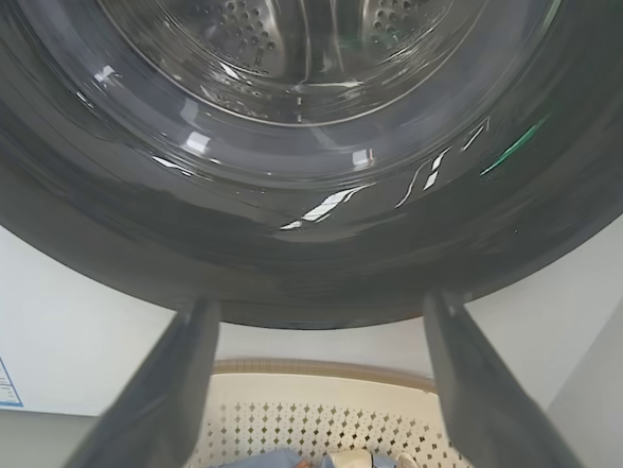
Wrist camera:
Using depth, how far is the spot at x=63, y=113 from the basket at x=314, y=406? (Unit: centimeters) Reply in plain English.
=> Somewhere around 31.4 centimetres.
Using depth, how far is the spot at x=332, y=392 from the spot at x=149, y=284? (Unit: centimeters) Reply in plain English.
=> Somewhere around 19.6 centimetres.
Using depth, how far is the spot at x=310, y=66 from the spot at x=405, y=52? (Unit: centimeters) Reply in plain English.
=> Somewhere around 6.3 centimetres.
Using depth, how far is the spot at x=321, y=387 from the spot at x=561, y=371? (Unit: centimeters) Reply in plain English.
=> Somewhere around 22.3 centimetres.
